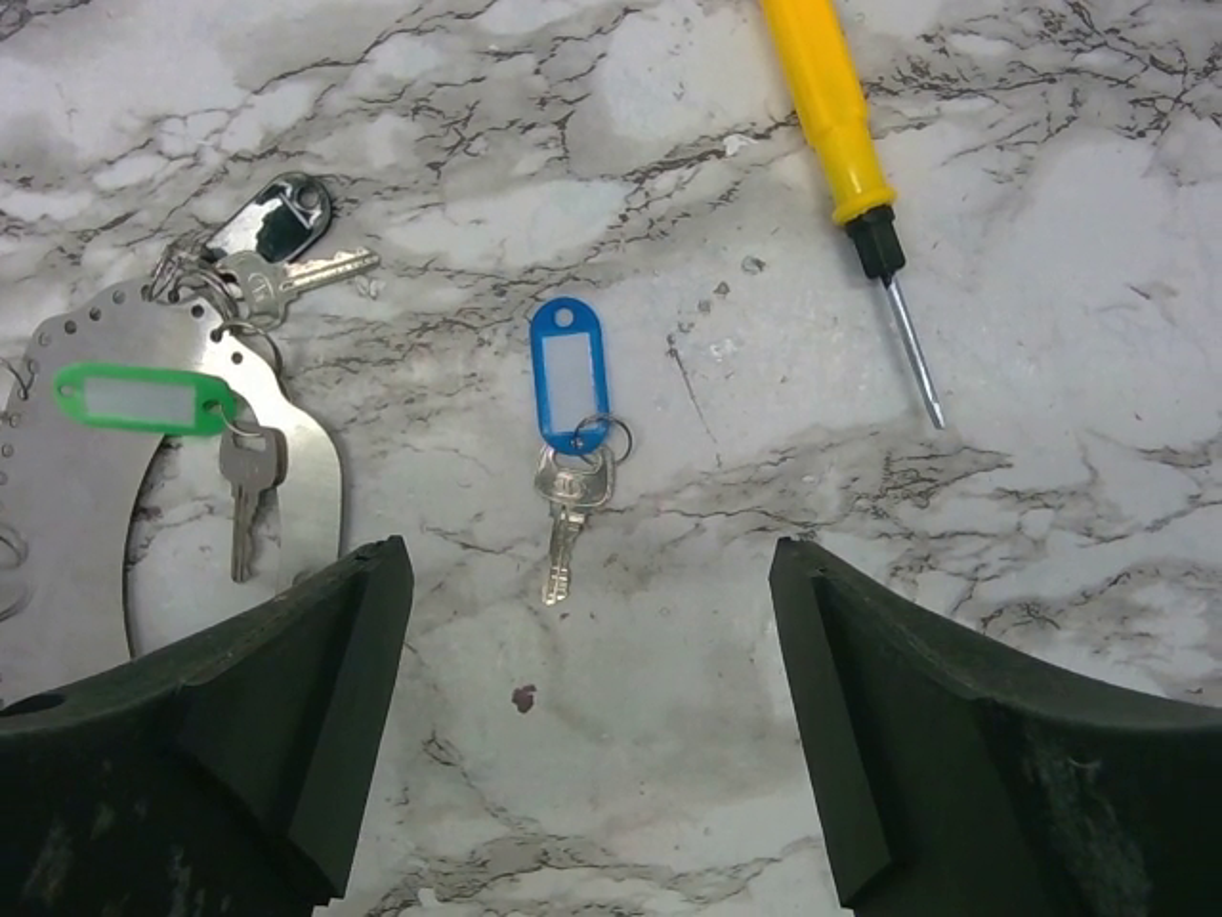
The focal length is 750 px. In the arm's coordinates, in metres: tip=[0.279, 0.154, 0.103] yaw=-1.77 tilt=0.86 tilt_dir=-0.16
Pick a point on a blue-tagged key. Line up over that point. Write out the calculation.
Blue-tagged key: at (573, 411)
Spot straight below the gripper: (614, 523)
Offset right in the image ≈ -0.011 m
Offset up in the image ≈ 0.035 m
Image right, in the arm's axes = (cos(yaw), sin(yaw)) = (cos(-1.77), sin(-1.77)) = (-0.198, -0.980)
Image up, in the arm's axes = (-sin(yaw), cos(yaw)) = (0.980, -0.198)
Move = offset right · image right + offset up · image up = -0.011 · (-0.198, -0.980) + 0.035 · (0.980, -0.198) = (0.036, 0.004) m
New position = tip + move = (0.279, 0.154) + (0.036, 0.004) = (0.315, 0.158) m
Length of the move = √(0.036² + 0.004²) = 0.036 m
Lined up before moving (within 0.02 m)? 0.036 ≥ 0.02, so no
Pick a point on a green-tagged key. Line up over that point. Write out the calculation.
Green-tagged key: at (144, 398)
Spot straight below the gripper: (614, 523)
Offset right in the image ≈ -0.151 m
Offset up in the image ≈ 0.042 m
Image right, in the arm's axes = (cos(yaw), sin(yaw)) = (cos(-1.77), sin(-1.77)) = (-0.198, -0.980)
Image up, in the arm's axes = (-sin(yaw), cos(yaw)) = (0.980, -0.198)
Move = offset right · image right + offset up · image up = -0.151 · (-0.198, -0.980) + 0.042 · (0.980, -0.198) = (0.071, 0.140) m
New position = tip + move = (0.279, 0.154) + (0.071, 0.140) = (0.350, 0.294) m
Length of the move = √(0.071² + 0.140²) = 0.157 m
Lined up before moving (within 0.02 m)? 0.157 ≥ 0.02, so no
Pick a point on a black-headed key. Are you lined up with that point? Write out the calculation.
Black-headed key: at (281, 226)
Spot straight below the gripper: (614, 523)
Offset right in the image ≈ -0.104 m
Offset up in the image ≈ 0.095 m
Image right, in the arm's axes = (cos(yaw), sin(yaw)) = (cos(-1.77), sin(-1.77)) = (-0.198, -0.980)
Image up, in the arm's axes = (-sin(yaw), cos(yaw)) = (0.980, -0.198)
Move = offset right · image right + offset up · image up = -0.104 · (-0.198, -0.980) + 0.095 · (0.980, -0.198) = (0.114, 0.083) m
New position = tip + move = (0.279, 0.154) + (0.114, 0.083) = (0.393, 0.237) m
Length of the move = √(0.114² + 0.083²) = 0.141 m
Lined up (within 0.02 m)? 0.141 ≥ 0.02, so no
